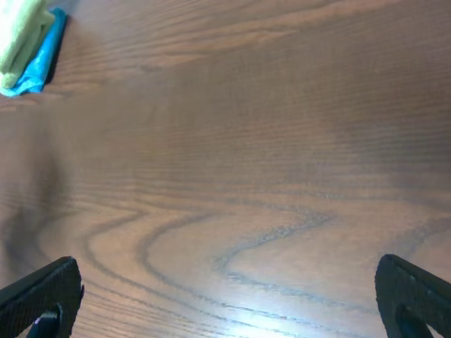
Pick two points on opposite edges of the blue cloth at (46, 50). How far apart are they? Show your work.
Real span ≈ 15.5 cm
Opposite edges: (13, 96), (65, 24)
Span in the image = √((65 - 13)² + (96 - 24)²) = 89 px
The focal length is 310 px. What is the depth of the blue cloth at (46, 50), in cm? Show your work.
Distance from the camera = focal length × real span / span in the image = 310 × 15.5 / 89 = 54.0 cm
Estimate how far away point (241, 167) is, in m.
0.289
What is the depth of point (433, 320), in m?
0.070
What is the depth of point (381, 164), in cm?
23.1
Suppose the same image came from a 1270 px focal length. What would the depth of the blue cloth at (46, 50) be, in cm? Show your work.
Distance from the camera = focal length × real span / span in the image = 1270 × 15.5 / 89 = 221.2 cm
